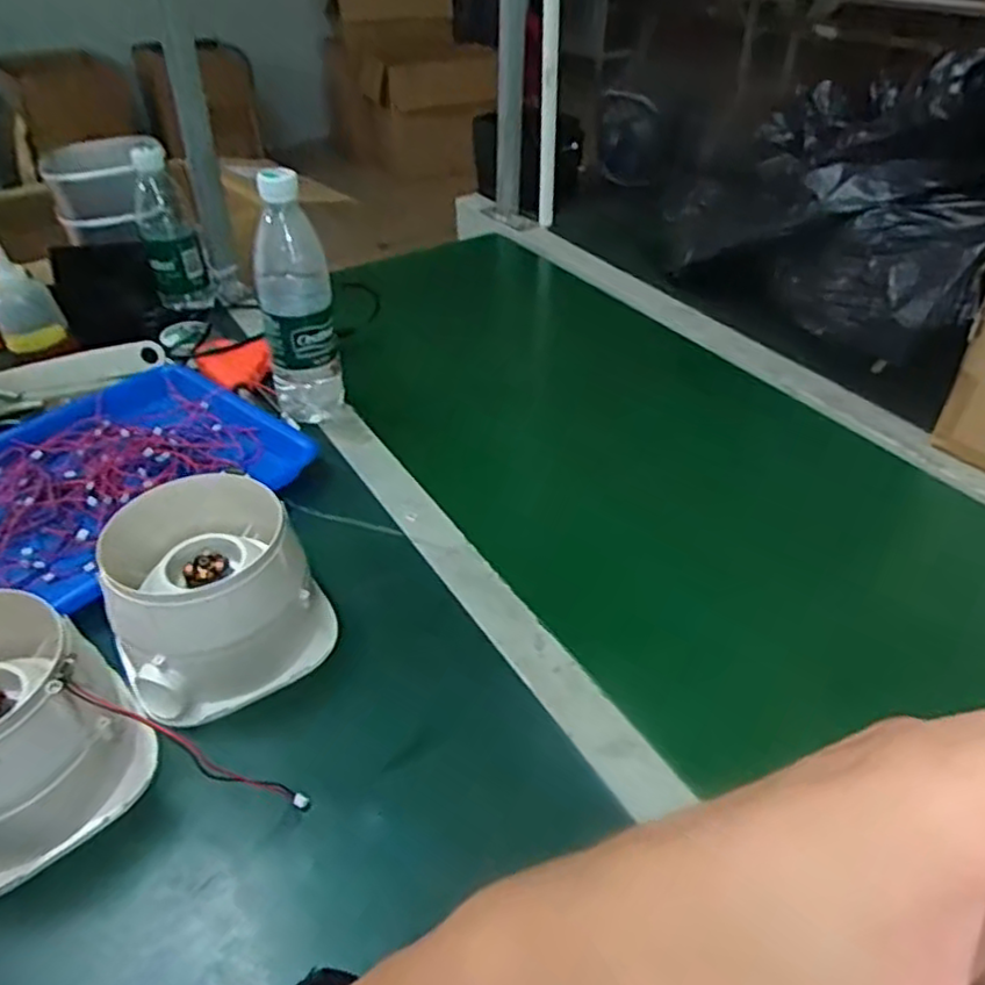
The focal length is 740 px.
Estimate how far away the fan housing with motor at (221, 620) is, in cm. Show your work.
Opposite edges: (153, 488), (255, 702)
Real size ≈ 16.0 cm
Apparent size = √((255 - 153)² + (702 - 488)²) = 237 px
Distance = focal length · real size / apparent size = 740 · 16.0 / 237 = 50.0 cm
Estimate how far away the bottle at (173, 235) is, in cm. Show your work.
Opposite edges: (142, 142), (192, 310)
Real size ≈ 20.6 cm
Apparent size = √((192 - 142)² + (310 - 142)²) = 175 px
Distance = focal length · real size / apparent size = 740 · 20.6 / 175 = 87.1 cm
